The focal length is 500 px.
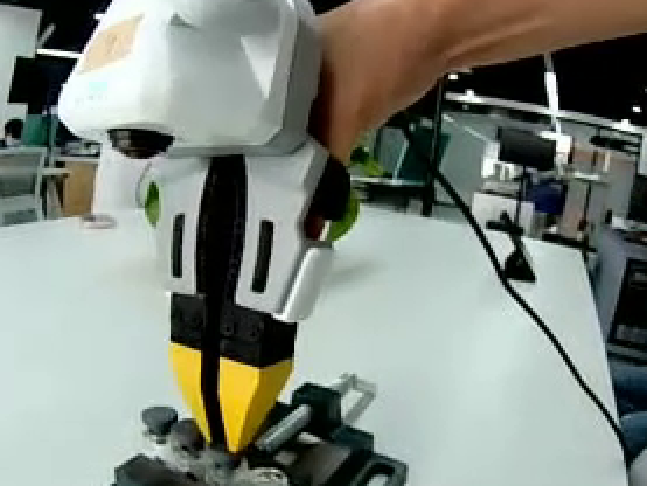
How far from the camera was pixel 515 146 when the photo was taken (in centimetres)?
415.7

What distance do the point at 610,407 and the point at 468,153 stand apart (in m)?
5.350

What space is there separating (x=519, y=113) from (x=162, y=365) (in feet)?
20.201

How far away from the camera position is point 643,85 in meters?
5.123

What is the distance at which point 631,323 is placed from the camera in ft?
8.195

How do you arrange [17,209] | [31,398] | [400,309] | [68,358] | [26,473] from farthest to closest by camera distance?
[17,209]
[400,309]
[68,358]
[31,398]
[26,473]

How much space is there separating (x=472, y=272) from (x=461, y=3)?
87.3 centimetres

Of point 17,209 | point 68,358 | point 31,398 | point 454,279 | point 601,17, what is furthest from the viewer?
point 17,209

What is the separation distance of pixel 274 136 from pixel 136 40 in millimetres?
55

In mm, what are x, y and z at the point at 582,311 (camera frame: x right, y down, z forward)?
(451, 109, 777)

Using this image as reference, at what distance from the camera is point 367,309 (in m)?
0.655

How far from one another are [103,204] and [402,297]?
45.12 inches

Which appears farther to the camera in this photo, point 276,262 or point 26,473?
point 26,473

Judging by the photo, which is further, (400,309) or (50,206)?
(50,206)

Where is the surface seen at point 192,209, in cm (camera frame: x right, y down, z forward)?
(-5.4, -1.5, 20.1)

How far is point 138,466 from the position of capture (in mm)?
212

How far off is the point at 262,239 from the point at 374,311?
1.582 feet

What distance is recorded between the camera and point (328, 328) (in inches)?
22.28

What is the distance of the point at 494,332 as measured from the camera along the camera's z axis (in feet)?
2.021

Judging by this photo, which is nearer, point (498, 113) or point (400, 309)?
point (400, 309)

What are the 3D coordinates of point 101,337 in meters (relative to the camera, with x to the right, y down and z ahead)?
(-0.229, 0.089, 0.467)

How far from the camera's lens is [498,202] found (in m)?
4.713

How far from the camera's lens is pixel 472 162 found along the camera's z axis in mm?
5413
